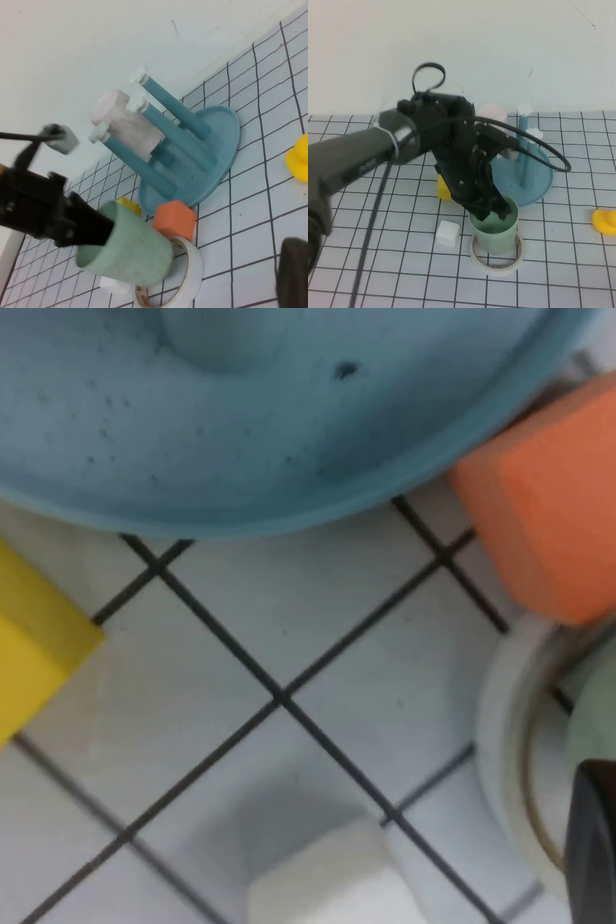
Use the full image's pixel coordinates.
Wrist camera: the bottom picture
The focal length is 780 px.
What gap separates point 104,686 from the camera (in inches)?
7.09

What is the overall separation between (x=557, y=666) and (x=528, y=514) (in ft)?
0.129

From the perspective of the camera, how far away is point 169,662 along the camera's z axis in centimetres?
18.0

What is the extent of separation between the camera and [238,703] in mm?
183

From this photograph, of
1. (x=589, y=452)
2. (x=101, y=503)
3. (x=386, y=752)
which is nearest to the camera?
(x=589, y=452)

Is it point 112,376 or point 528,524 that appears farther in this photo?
point 112,376

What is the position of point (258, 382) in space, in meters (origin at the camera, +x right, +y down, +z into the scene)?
(-0.010, -0.049, 0.167)

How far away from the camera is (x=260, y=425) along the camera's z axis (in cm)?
16.8

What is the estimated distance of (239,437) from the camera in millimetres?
168

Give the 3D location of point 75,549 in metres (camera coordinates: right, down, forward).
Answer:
(-0.050, -0.014, 0.174)

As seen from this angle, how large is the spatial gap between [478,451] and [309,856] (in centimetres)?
9.6

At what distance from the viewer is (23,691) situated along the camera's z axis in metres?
0.144

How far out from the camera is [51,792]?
184 mm

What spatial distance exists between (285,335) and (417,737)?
3.76 inches

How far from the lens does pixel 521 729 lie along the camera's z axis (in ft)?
0.557

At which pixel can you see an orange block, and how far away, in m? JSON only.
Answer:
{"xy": [599, 488], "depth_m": 0.143}

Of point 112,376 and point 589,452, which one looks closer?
point 589,452

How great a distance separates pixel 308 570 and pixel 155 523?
0.119 feet
